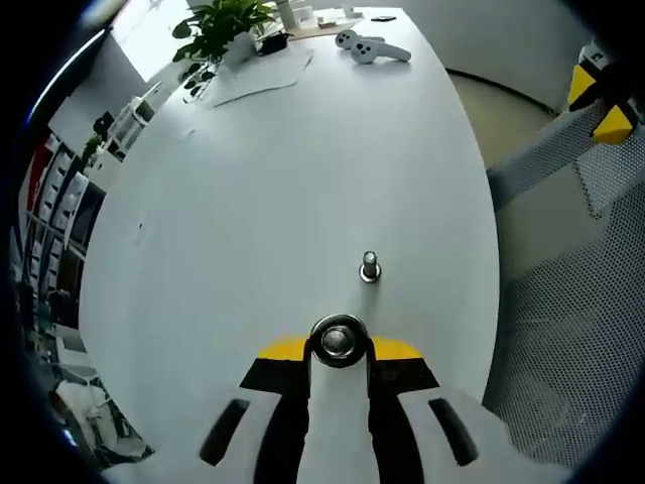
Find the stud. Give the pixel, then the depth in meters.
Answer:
(369, 267), 0.176 meters

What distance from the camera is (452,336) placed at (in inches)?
6.69

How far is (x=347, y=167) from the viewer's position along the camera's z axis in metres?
0.249

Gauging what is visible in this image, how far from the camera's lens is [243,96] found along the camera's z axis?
15.07 inches

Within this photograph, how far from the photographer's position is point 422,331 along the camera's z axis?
0.583ft

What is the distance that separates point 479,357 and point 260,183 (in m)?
0.333

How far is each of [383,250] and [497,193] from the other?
0.181 meters

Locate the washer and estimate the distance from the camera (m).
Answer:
(338,341), 0.124 m

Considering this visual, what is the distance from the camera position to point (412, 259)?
0.658 ft

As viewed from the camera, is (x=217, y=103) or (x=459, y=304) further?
(x=217, y=103)

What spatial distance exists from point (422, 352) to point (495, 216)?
17.6 centimetres

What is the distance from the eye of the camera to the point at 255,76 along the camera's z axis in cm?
42.2

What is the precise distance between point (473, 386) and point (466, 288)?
4.18 inches

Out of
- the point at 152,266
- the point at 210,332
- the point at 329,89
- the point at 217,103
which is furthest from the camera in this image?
the point at 217,103

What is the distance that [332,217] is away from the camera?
0.230 m

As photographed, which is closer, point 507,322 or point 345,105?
point 507,322

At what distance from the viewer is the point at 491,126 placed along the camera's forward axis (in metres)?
1.108

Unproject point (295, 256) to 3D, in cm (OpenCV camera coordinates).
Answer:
(-4.2, 1.2, 22.3)

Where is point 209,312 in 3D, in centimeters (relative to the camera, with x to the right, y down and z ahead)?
(-15.5, 8.2, 22.0)
